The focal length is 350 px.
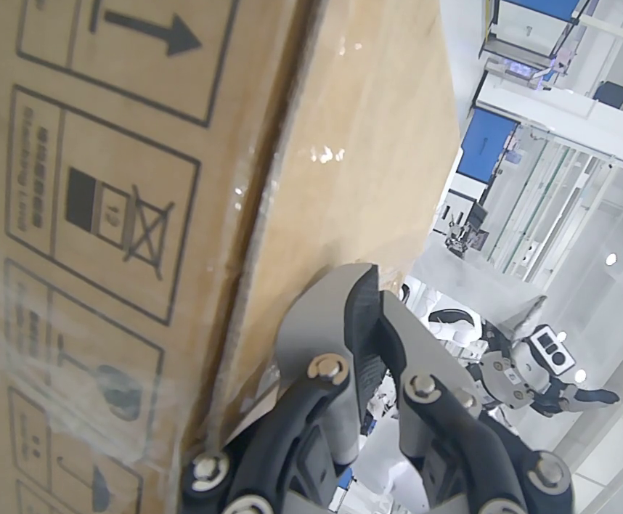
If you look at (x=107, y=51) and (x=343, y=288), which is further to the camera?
(x=343, y=288)

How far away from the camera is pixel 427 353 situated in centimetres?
9.1

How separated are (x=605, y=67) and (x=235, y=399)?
21.812 feet

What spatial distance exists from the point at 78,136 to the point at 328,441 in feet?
0.274

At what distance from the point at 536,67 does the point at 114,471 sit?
20.126ft

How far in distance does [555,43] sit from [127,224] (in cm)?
569.2

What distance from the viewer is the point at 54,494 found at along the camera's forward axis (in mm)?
103

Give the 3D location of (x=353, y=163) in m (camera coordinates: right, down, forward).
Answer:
(0.012, -0.025, 0.096)

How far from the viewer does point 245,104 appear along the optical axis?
0.059 meters

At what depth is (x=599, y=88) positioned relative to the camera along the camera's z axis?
14.362 feet

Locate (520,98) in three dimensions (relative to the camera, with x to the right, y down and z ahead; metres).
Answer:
(2.985, -2.327, 4.757)

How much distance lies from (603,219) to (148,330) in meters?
7.102

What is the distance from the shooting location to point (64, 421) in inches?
3.65

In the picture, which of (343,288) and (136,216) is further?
(343,288)

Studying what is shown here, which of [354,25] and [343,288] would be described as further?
[343,288]

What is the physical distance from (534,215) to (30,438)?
7068 millimetres

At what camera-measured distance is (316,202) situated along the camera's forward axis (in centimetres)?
8.4

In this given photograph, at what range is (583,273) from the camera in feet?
17.640

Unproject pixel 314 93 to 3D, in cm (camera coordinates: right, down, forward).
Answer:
(0.1, -2.9, 6.5)

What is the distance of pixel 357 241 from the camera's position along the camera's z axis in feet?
0.417

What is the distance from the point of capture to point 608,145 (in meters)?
4.024
